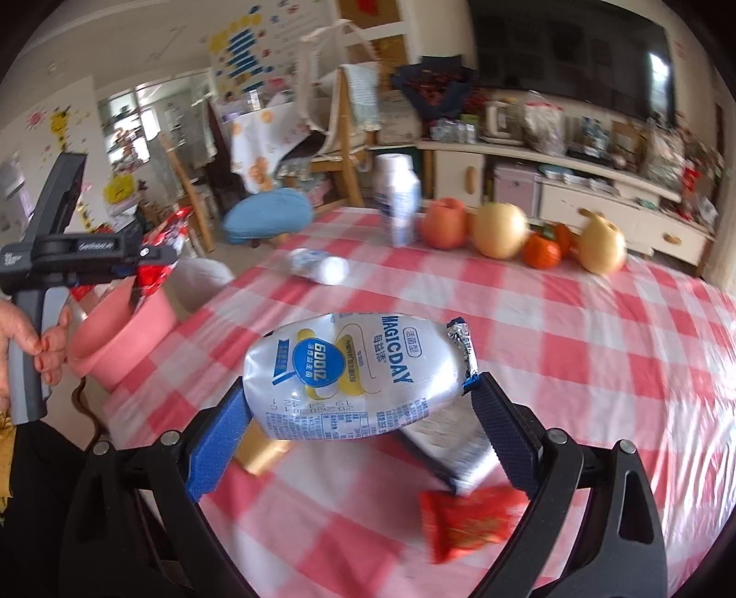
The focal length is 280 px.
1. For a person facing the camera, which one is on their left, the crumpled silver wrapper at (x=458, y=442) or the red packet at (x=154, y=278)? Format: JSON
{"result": "the crumpled silver wrapper"}
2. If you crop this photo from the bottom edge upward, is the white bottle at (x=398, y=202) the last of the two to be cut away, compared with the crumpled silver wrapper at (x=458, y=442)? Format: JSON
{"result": "yes"}
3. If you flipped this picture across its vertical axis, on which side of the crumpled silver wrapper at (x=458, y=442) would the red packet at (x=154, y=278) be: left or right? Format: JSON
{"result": "right"}
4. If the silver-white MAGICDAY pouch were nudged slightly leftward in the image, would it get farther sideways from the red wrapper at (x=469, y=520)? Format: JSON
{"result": "yes"}
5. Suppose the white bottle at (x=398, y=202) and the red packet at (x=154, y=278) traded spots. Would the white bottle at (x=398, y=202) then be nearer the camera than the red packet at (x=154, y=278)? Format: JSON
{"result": "yes"}
